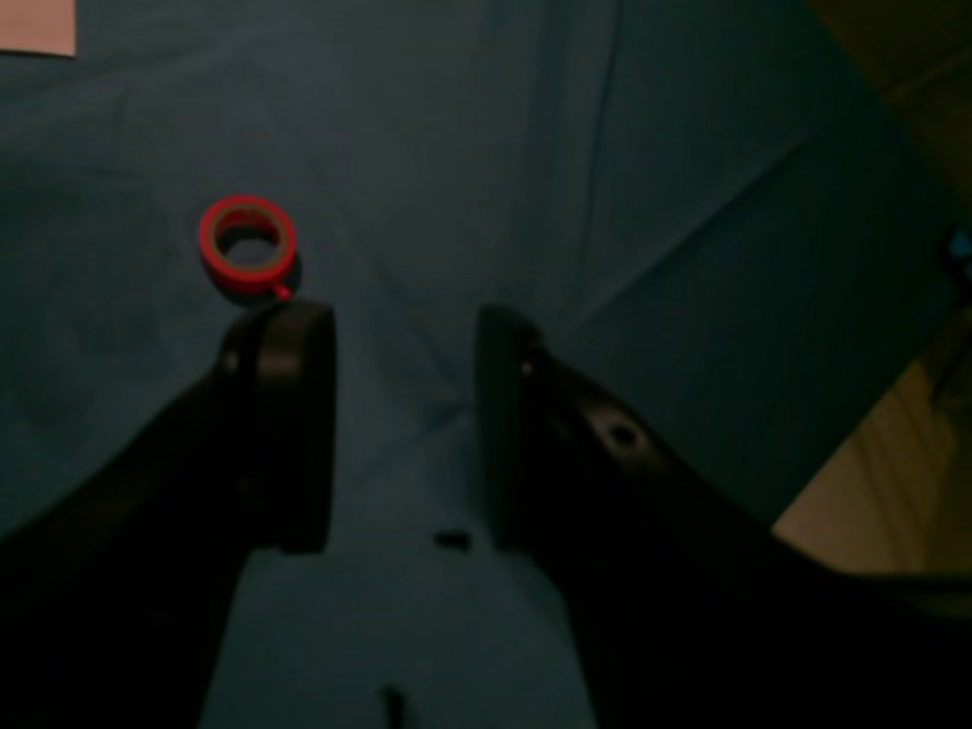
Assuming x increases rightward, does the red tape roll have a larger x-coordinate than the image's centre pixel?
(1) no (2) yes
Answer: 1
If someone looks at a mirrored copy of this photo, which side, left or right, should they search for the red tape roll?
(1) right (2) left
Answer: 1
